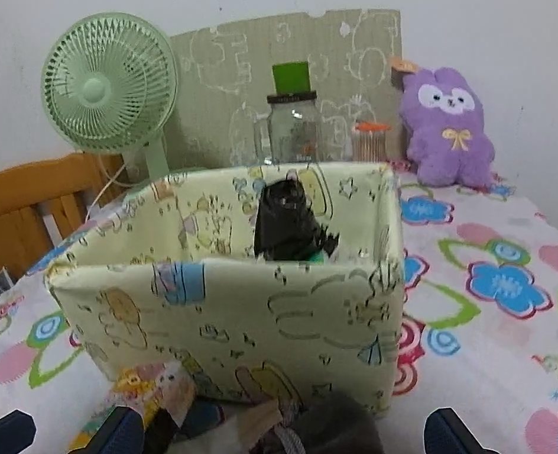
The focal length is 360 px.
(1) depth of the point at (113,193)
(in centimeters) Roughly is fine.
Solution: 72 centimeters or so.
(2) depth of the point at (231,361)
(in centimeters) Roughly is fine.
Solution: 17 centimeters or so.
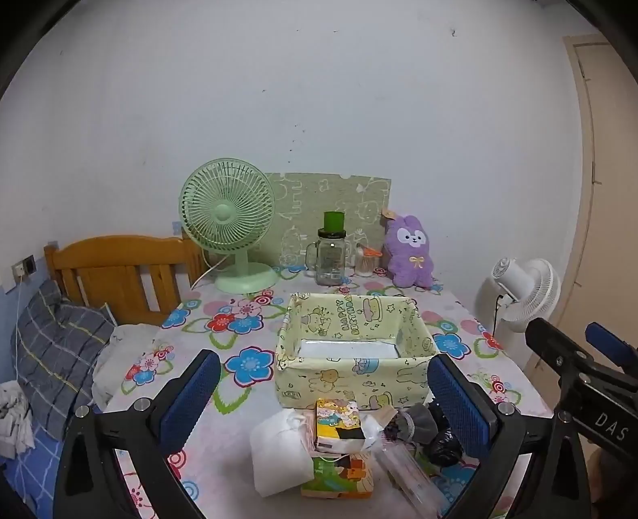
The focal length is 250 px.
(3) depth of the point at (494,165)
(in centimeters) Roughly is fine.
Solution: 69 centimeters or so.
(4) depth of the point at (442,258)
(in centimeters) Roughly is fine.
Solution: 79 centimeters or so.
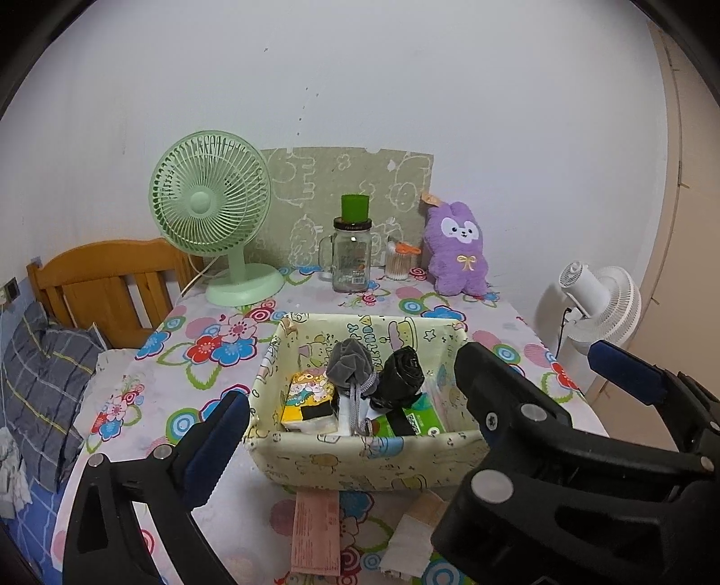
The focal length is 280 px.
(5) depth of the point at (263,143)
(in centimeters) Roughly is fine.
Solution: 49 centimeters or so.
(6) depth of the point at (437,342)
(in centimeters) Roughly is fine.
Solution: 31 centimeters or so.
